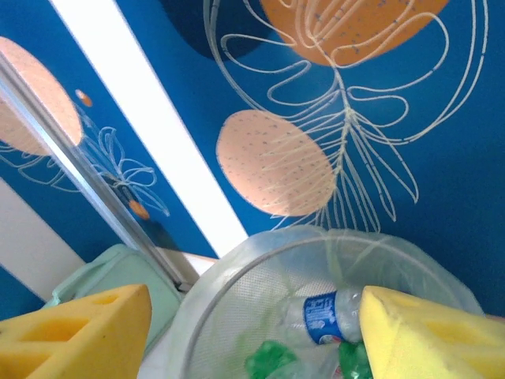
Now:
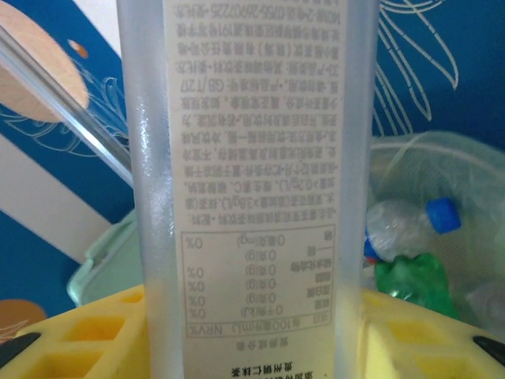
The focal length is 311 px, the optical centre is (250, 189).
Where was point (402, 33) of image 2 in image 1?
[377, 155]
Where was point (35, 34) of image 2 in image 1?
[42, 76]
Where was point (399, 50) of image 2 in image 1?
[374, 166]
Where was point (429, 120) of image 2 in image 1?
[394, 221]
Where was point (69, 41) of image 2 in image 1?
[76, 90]
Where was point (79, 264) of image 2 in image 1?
[43, 302]
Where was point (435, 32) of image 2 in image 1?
[402, 160]
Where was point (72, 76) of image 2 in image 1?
[71, 117]
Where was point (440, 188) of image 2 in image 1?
[399, 283]
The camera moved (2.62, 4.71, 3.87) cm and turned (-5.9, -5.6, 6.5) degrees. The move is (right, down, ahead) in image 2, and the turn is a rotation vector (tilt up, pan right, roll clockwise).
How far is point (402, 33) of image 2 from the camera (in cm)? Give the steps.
Match in image 1: (377, 155)
Lens distortion: small
Corrected for the turn = (377, 155) rotated by (5.9, 5.6, -6.5) degrees = (410, 103)
Disparity in y = 103 − 33 = 70 px
Pixels from centre = 103 − 189 = -86 px
Depth = (focal length × move down − pixels from centre × move ahead) / disparity = (311 × 4.71 − (-86) × 3.87) / 70 = (1464.81 − (-332.82)) / 70 = 1797.63 / 70 = 25.7 cm
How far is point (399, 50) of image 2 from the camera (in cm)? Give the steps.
Match in image 1: (374, 166)
Lens distortion: small
Corrected for the turn = (374, 166) rotated by (5.9, 5.6, -6.5) degrees = (408, 115)
Disparity in y = 115 − 50 = 65 px
Pixels from centre = 115 − 189 = -74 px
Depth = (focal length × move down − pixels from centre × move ahead) / disparity = (311 × 4.71 − (-74) × 3.87) / 65 = (1464.81 − (-286.38)) / 65 = 1751.19 / 65 = 26.9 cm
